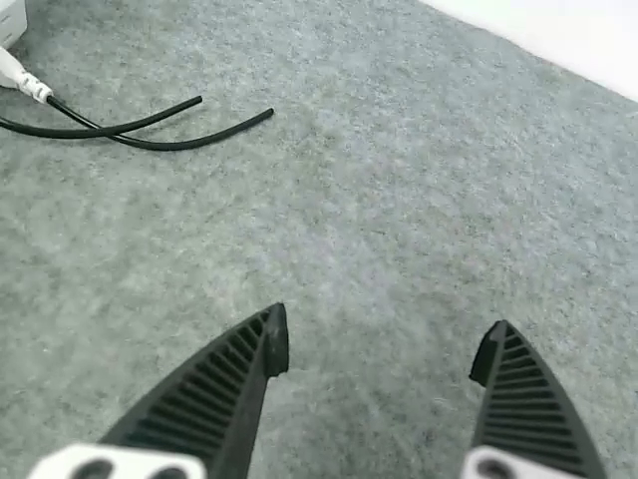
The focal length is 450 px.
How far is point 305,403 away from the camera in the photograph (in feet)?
0.640

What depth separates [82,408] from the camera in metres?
0.176

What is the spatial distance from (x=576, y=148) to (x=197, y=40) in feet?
0.843

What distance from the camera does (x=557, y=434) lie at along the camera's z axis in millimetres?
82

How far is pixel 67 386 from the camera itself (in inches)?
7.02

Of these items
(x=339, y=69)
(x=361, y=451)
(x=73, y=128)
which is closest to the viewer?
(x=361, y=451)

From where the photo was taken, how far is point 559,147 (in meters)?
0.304

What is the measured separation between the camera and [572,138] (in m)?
0.311

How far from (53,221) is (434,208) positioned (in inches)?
7.63

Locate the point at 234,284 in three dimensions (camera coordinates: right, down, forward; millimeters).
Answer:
(-37, 23, 212)

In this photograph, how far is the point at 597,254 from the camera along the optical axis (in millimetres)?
269

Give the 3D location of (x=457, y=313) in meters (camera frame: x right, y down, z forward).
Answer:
(0.073, 0.040, 0.231)

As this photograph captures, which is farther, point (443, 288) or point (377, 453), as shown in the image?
point (443, 288)

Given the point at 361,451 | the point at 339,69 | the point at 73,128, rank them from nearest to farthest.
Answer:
the point at 361,451 → the point at 73,128 → the point at 339,69

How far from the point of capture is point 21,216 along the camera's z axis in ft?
0.669

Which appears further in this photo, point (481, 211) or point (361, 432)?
point (481, 211)

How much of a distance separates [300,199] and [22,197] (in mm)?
130

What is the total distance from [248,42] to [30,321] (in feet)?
0.651

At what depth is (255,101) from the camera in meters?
0.263

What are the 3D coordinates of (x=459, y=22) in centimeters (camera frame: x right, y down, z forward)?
(10.9, -16.0, 34.1)

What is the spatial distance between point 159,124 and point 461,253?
6.96 inches

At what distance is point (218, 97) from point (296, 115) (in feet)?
0.149

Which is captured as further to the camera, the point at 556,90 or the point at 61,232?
the point at 556,90
